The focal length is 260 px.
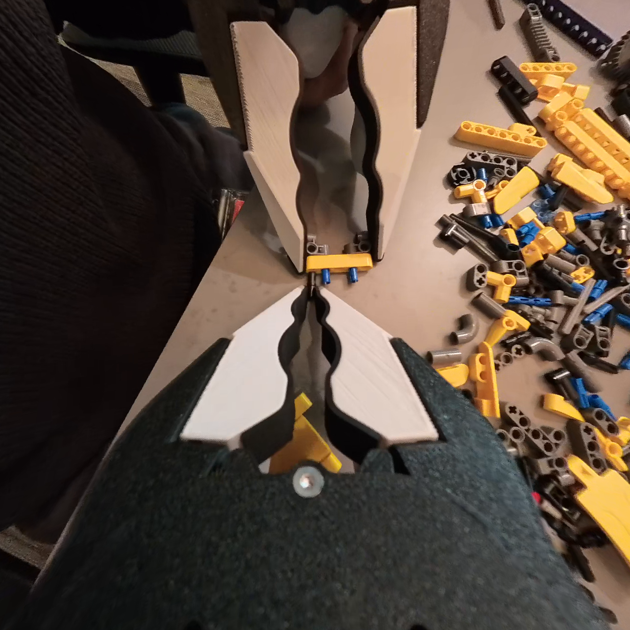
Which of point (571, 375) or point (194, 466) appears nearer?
point (194, 466)

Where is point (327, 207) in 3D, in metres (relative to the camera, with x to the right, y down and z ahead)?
(0.008, -0.069, 0.170)

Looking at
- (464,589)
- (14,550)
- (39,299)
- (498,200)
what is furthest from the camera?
(14,550)

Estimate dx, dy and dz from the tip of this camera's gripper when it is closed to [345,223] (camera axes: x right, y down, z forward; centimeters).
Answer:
(1.9, -4.4, 1.5)

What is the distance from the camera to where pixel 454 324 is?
15.5cm

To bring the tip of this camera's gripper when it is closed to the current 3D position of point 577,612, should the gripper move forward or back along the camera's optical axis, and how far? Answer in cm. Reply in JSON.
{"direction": "back", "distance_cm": 11.2}

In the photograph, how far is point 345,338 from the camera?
0.319 ft

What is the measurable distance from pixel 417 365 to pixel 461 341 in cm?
7.9

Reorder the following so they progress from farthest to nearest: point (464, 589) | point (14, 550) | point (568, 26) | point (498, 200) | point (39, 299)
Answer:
1. point (14, 550)
2. point (568, 26)
3. point (498, 200)
4. point (39, 299)
5. point (464, 589)

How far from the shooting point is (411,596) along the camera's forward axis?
0.039 metres

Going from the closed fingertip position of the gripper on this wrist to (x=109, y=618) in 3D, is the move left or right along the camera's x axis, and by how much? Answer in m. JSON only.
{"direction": "left", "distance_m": 0.029}

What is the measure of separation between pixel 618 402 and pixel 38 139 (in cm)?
33.2

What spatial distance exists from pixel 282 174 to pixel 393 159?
0.054 metres

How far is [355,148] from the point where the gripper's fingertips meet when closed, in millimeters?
93

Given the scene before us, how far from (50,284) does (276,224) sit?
0.126 meters

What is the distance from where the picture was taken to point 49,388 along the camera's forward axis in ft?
0.503

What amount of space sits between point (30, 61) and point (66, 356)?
0.484 feet

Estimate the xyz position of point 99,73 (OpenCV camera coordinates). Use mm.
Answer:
(-171, -192, 210)

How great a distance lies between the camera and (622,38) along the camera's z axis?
0.183 metres

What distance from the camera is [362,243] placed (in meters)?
0.157

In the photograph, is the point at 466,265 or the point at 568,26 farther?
the point at 568,26

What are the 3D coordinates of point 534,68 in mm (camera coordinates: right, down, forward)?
(155, -175, 187)

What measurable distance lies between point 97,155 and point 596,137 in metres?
0.332

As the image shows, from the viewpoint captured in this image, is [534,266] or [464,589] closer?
[464,589]

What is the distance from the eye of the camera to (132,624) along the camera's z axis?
1.45 inches

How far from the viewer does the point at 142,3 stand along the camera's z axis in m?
0.210

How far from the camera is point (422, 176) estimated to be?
0.575 ft
